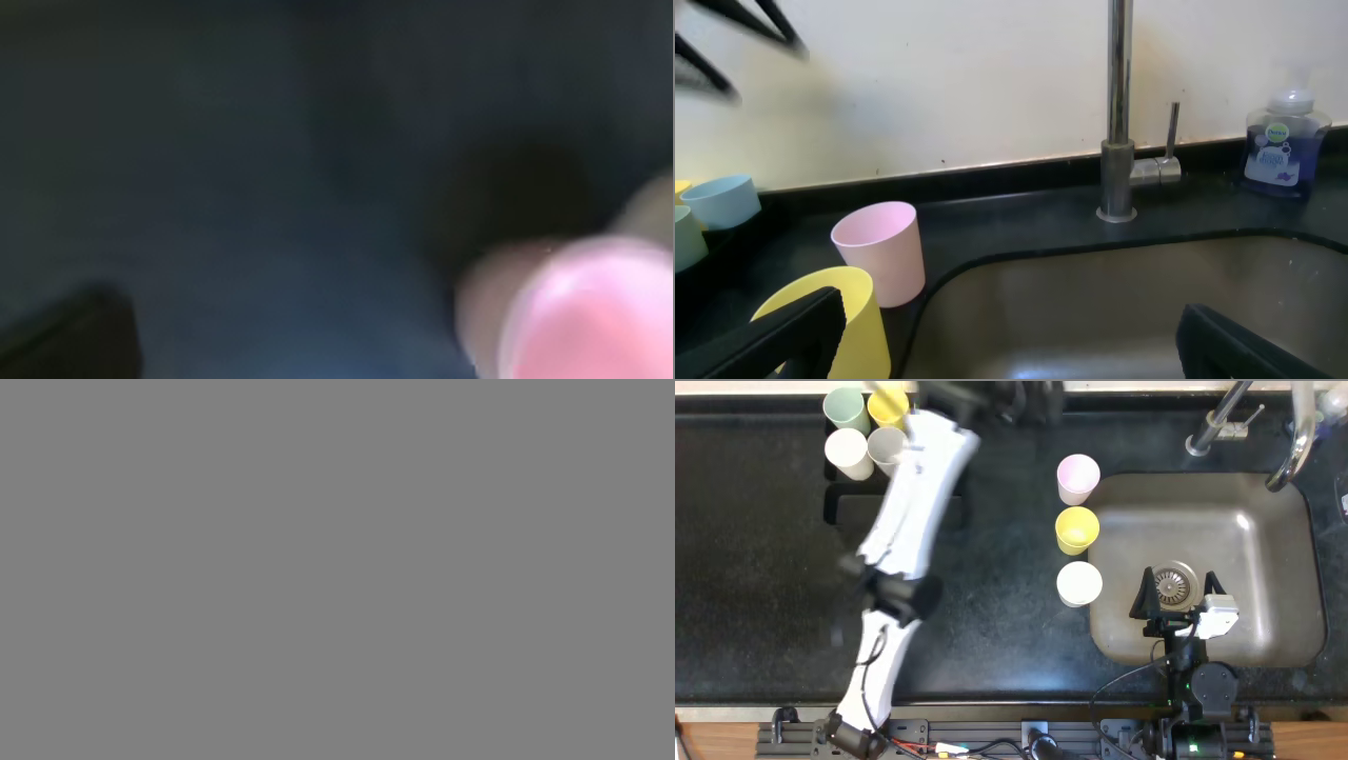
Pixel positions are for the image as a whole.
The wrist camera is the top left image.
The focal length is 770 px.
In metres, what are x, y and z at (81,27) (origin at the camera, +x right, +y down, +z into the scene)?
(-0.086, -0.057, 0.275)

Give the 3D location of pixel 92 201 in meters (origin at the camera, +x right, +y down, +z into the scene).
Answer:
(-0.081, 0.003, 0.279)

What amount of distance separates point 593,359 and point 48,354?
19.7 centimetres

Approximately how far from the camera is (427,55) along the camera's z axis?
0.301 meters

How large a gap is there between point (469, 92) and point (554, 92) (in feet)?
0.126

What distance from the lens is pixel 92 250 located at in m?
0.280

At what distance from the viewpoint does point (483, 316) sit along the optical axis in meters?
0.273

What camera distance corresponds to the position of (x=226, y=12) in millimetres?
286

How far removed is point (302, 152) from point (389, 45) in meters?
0.054

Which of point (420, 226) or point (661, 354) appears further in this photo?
point (420, 226)

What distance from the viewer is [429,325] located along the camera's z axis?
12.01 inches

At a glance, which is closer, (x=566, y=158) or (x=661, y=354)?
(x=661, y=354)

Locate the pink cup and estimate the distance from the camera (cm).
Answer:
(606, 359), 25.0 cm

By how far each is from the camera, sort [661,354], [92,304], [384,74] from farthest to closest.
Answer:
[384,74] → [661,354] → [92,304]

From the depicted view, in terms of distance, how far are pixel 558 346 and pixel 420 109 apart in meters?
0.107

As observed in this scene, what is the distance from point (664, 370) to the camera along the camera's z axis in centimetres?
24.9

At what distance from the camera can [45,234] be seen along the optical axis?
0.903ft

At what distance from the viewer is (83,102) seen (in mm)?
276
